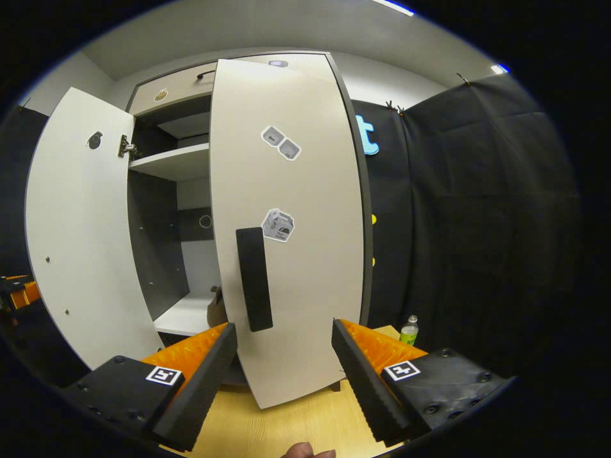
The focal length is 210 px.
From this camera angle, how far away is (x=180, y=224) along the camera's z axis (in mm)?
617

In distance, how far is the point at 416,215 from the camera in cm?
107.9

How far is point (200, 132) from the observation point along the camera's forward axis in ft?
1.820

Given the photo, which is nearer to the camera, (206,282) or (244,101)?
(244,101)

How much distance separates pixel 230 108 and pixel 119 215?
12.72 inches

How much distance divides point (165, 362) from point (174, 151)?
0.437 meters

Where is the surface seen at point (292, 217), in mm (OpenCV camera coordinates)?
(-18, -19, 307)

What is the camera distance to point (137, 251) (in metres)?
0.359

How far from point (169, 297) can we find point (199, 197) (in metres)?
0.392

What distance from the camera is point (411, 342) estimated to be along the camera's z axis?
1.856 feet

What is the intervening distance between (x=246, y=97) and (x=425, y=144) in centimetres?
108.6

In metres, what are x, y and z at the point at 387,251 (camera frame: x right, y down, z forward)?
(0.464, 0.136, 1.080)

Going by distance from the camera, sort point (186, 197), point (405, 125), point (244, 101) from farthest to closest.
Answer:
point (405, 125)
point (186, 197)
point (244, 101)

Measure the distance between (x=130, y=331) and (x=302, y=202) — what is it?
1.511 ft

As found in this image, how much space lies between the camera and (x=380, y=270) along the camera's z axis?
1076 mm

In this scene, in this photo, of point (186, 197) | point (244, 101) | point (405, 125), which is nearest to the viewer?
point (244, 101)

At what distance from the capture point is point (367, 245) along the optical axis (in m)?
0.373

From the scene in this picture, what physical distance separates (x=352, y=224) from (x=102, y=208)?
0.472 meters

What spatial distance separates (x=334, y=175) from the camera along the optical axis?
1.107 ft

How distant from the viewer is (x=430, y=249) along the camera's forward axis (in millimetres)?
985

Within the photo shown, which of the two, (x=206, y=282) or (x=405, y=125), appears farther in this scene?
(x=405, y=125)

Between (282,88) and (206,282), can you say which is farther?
(206,282)

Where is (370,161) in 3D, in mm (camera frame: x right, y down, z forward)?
(365, -416, 1033)
